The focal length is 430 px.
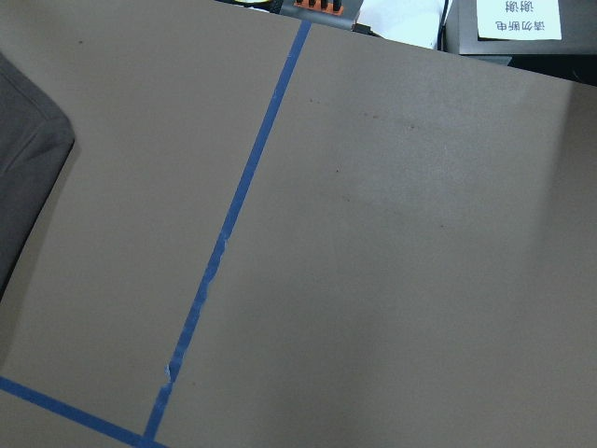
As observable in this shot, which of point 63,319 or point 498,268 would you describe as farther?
point 63,319

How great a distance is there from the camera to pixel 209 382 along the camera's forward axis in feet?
1.162

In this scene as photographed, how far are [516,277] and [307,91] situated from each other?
0.243 meters

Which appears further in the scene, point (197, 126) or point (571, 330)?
point (197, 126)

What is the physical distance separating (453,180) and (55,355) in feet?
1.229

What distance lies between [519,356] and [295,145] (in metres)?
0.254

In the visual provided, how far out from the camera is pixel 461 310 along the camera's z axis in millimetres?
348

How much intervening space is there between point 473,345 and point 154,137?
1.095ft

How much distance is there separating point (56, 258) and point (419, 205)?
32.7 cm

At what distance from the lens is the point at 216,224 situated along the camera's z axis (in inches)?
15.07

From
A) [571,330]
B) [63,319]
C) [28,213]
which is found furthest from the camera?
[28,213]

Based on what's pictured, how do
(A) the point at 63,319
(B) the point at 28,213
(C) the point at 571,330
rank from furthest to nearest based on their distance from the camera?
(B) the point at 28,213 → (A) the point at 63,319 → (C) the point at 571,330

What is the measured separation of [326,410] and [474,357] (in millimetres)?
124

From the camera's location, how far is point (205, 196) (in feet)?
1.277

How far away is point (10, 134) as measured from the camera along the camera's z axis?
1.386ft

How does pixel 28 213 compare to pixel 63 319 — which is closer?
pixel 63 319

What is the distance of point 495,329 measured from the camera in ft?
1.124

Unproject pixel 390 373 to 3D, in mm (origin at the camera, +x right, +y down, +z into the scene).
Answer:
(72, 120, 343)

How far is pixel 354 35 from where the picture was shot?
40.9cm

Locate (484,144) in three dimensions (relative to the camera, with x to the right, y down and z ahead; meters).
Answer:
(0.161, -0.068, 0.375)

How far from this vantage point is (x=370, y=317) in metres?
0.353

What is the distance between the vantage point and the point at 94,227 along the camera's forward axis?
0.394 metres

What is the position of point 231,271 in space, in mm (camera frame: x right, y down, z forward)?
(-59, 42, 372)
